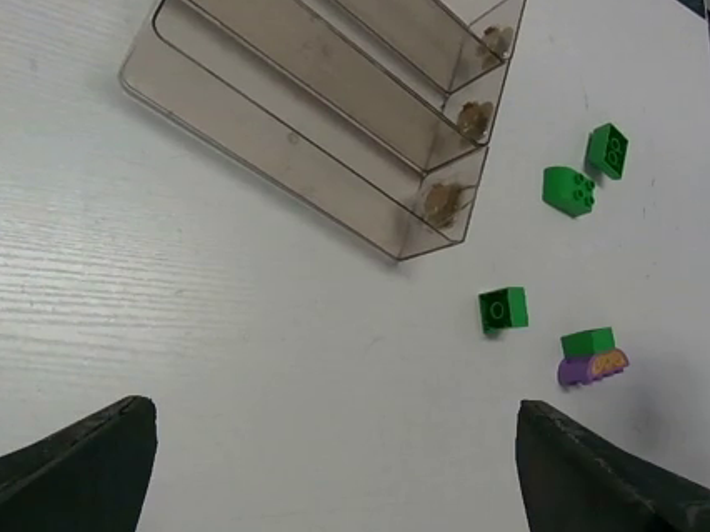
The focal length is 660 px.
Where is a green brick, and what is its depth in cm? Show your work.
Location: (589, 342)
Opposite edges: (562, 348), (614, 337)
Size in the image = √((614 - 562)² + (348 - 337)²) = 53 px
Real size ≈ 4.5 cm
Distance from the camera = focal length · real size / size in the image = 660 · 4.5 / 53 = 56.0 cm
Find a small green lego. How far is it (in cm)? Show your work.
Location: (565, 187)
Opposite edges: (567, 213), (570, 168)
Size in the image = √((570 - 567)² + (213 - 168)²) = 45 px
Real size ≈ 4.0 cm
Distance from the camera = focal length · real size / size in the image = 660 · 4.0 / 45 = 58.7 cm
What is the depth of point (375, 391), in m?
0.459
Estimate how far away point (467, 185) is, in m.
0.453
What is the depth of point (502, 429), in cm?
52.6
